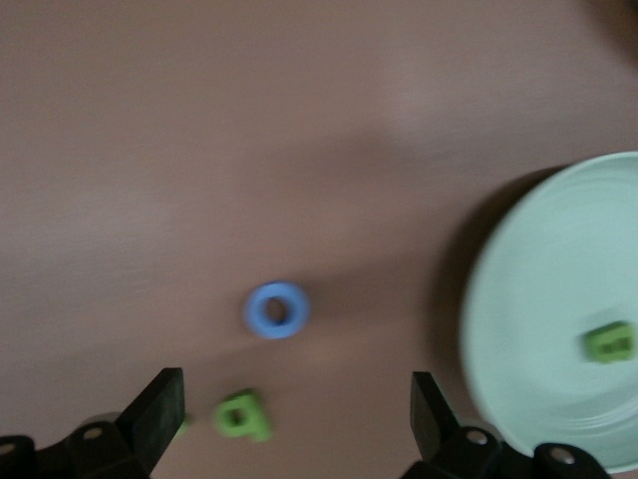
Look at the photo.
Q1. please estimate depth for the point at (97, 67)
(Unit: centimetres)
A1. 20.7 centimetres

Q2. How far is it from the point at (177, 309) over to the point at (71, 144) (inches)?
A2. 4.3 inches

